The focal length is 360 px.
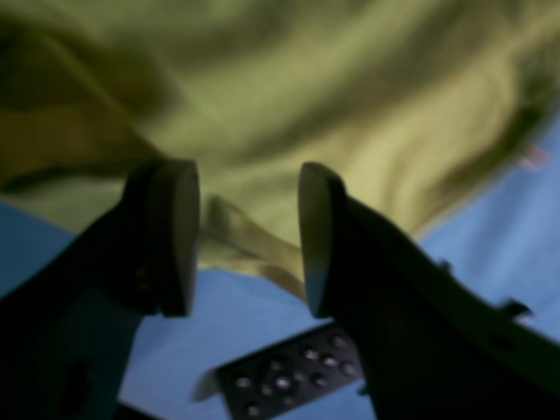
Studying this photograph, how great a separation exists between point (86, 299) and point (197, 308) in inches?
5.41

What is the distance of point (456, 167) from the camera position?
21.3 cm

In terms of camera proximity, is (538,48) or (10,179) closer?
(10,179)

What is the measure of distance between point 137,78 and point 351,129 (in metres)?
0.095

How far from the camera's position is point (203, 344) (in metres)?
0.210

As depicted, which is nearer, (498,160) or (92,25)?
(92,25)

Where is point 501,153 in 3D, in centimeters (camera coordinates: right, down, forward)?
(12.6, -3.2, 21.8)

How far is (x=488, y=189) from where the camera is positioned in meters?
0.230

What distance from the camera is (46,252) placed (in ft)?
0.473

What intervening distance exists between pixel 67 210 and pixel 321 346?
0.569 feet

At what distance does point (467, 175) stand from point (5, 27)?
0.228m

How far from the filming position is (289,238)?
19.0 cm

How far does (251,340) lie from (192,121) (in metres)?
0.145

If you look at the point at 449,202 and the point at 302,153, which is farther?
the point at 449,202

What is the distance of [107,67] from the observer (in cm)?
12.0

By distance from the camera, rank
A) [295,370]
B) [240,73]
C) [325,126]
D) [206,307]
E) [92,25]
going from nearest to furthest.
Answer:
1. [92,25]
2. [240,73]
3. [325,126]
4. [206,307]
5. [295,370]

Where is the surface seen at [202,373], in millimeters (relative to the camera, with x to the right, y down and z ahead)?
(-49, 102, 222)

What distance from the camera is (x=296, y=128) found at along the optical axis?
6.24 inches

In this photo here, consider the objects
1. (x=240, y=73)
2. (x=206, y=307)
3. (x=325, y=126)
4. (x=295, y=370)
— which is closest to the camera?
(x=240, y=73)

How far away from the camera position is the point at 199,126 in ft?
0.465

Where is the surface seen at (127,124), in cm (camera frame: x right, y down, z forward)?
(-5.8, -3.2, 13.1)

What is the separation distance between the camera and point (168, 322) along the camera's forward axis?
0.630 feet

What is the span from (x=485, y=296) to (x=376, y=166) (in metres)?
0.175
